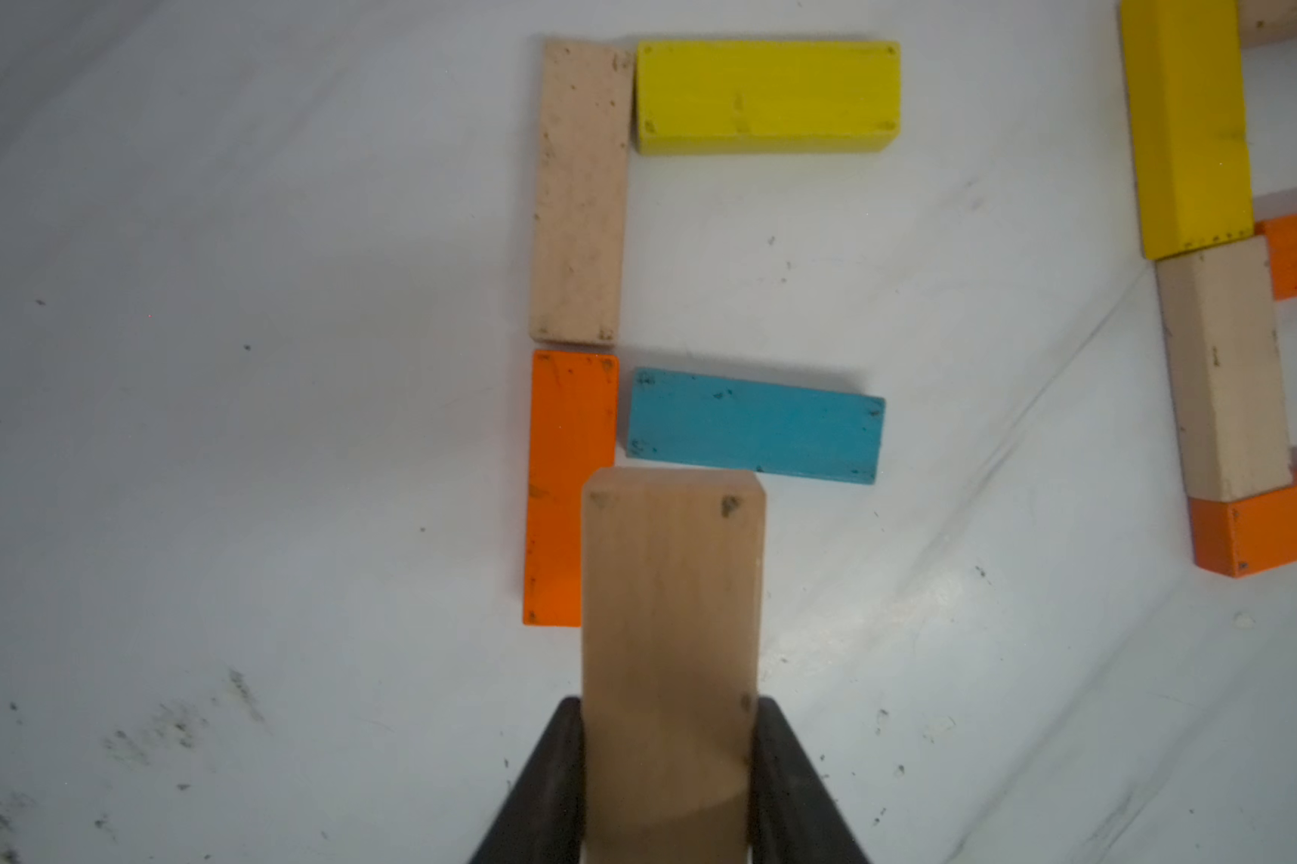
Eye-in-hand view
What is the true length of the yellow bar located at (x=765, y=94), not its size in pixels? (in inches) Just the number.
3.5
How much distance lies between the teal bar located at (x=754, y=424) and the yellow bar located at (x=765, y=94), point to point? (in inches) Just the number.
4.0
